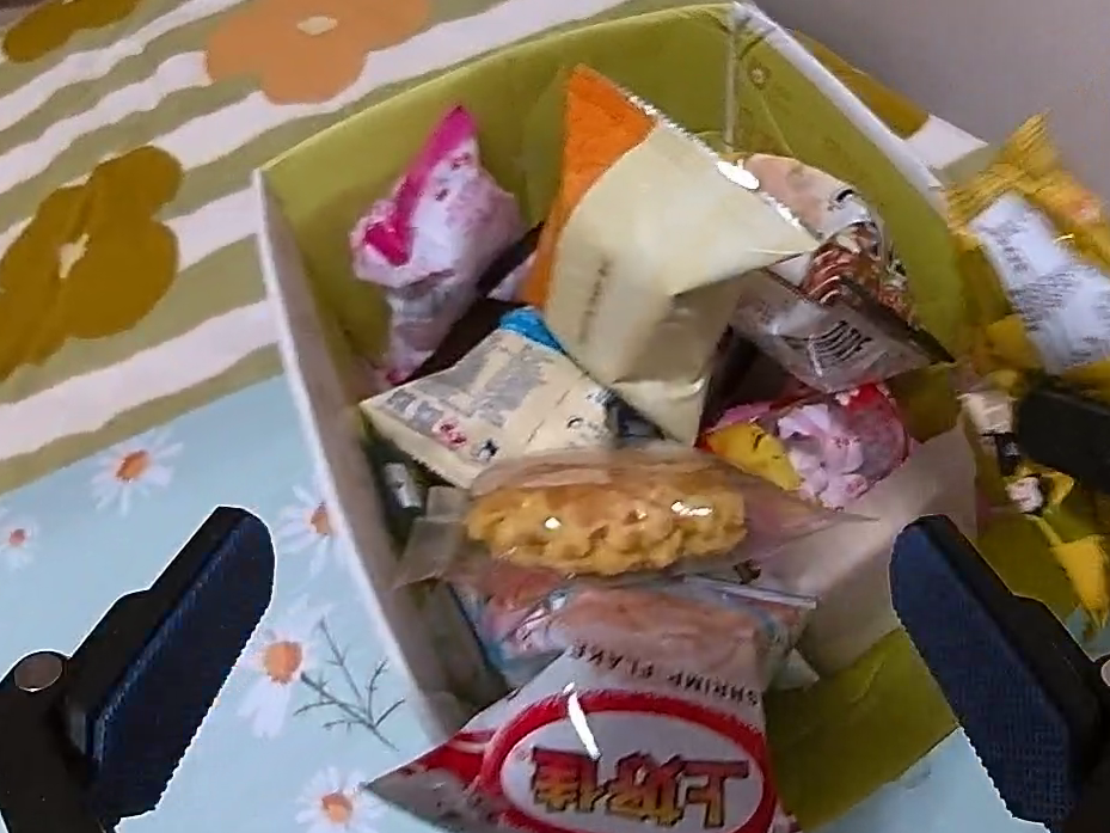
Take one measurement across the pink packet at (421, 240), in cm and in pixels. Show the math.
Physical size ≈ 6.0 cm
Edges: (375, 203), (477, 286)
Apparent size = √((477 - 375)² + (286 - 203)²) = 132 px
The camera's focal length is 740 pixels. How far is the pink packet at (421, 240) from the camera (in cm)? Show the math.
Depth = focal length × physical size / apparent size = 740 × 6.0 / 132 = 33.6 cm
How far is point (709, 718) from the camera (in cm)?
14.9
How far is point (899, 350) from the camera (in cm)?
26.9
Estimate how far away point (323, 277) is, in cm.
32.5
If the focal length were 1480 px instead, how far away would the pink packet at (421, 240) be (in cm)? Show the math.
Depth = focal length × physical size / apparent size = 1480 × 6.0 / 132 = 67.3 cm
